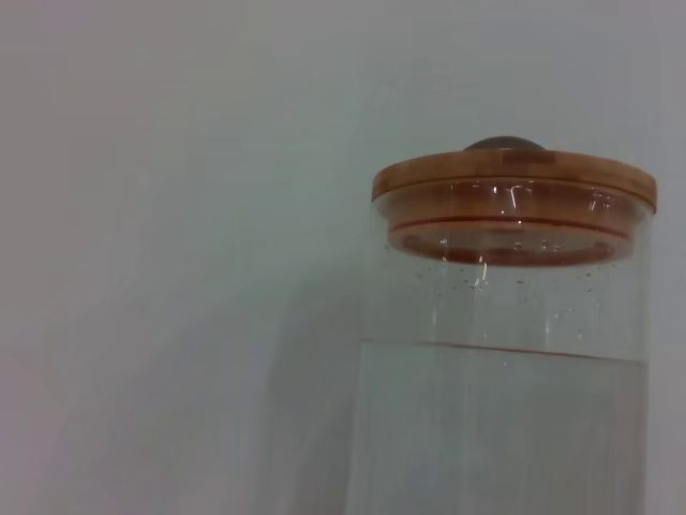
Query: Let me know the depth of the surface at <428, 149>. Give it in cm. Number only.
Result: 47.1
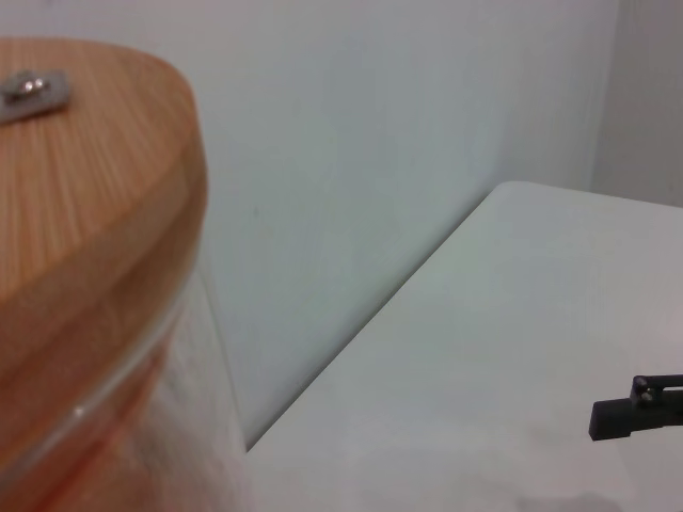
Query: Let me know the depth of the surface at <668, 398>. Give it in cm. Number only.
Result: 29.5
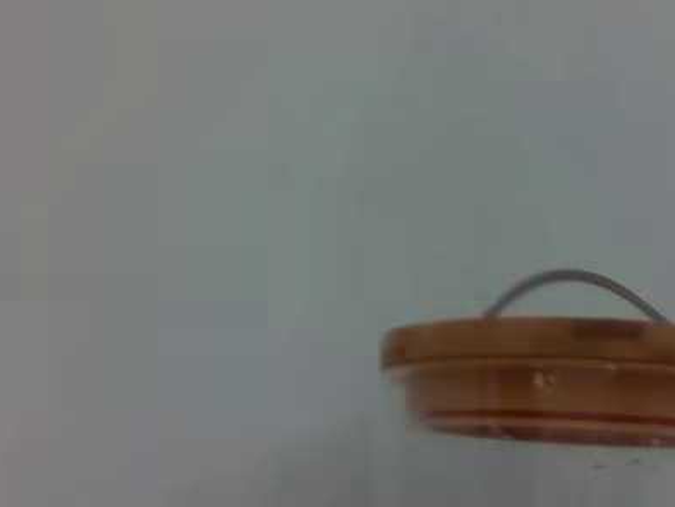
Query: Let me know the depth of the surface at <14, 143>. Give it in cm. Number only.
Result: 48.5
